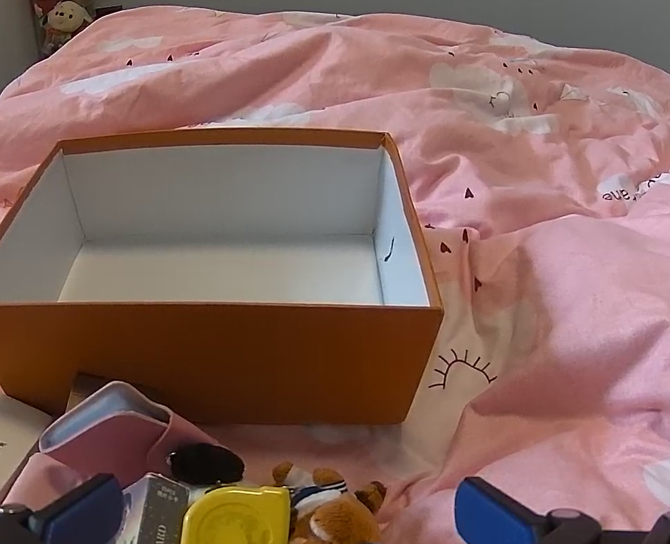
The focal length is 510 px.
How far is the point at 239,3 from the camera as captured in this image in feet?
6.266

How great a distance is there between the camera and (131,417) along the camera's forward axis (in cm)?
23.9

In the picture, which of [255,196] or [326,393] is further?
[255,196]

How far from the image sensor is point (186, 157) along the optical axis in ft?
1.442

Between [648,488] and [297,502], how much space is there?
8.22 inches

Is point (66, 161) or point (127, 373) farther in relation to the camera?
point (66, 161)

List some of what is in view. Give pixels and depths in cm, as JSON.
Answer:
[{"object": "plush toy", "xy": [334, 527], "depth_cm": 21.9}, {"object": "pink duvet", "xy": [610, 306], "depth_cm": 32.2}, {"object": "yellow tape measure", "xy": [241, 541], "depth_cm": 20.9}]

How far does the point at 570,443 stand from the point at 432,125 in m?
0.403

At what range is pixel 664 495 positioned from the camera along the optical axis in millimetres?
240

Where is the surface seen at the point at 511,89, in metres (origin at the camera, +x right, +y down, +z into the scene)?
(0.278, -0.295, 0.753)

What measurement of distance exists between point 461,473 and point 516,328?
0.134 m

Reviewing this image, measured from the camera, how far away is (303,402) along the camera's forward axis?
0.333 meters

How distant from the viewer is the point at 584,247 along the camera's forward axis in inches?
15.09

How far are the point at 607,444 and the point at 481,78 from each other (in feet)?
1.974

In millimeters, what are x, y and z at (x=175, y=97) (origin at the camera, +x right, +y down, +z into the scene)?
(-195, -228, 615)

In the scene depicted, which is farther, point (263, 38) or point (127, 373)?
point (263, 38)

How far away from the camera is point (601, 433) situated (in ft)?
1.016

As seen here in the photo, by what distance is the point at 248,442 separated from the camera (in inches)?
13.37
